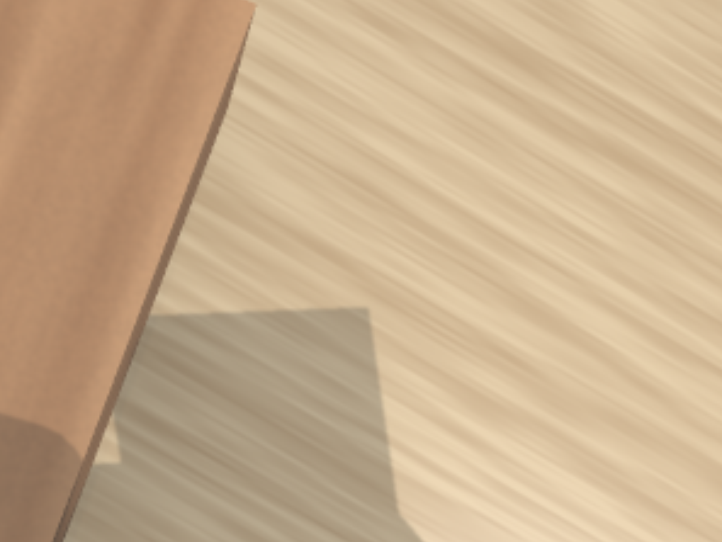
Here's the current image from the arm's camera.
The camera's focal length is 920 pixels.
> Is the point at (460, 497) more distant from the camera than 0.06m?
Yes
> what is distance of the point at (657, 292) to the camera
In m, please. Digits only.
0.116
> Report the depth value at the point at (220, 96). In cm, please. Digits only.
7.7
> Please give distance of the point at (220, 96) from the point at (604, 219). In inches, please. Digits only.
2.2
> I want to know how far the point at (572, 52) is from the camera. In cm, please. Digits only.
11.7
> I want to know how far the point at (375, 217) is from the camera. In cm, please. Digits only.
10.9
